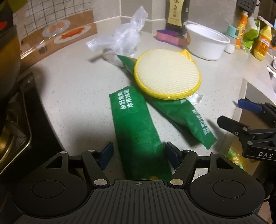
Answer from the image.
Going straight from the speckled beige countertop at (x=68, y=89) to point (x=52, y=62) covers 19 cm.
Going straight from point (x=231, y=128) to point (x=149, y=176) covers 13 cm.
Going straight from point (x=155, y=50) to point (x=234, y=134) covers 19 cm.
Going straight from point (x=177, y=38) to point (x=203, y=94) covers 23 cm.
The speckled beige countertop at (x=68, y=89) sits 24 cm from the camera.
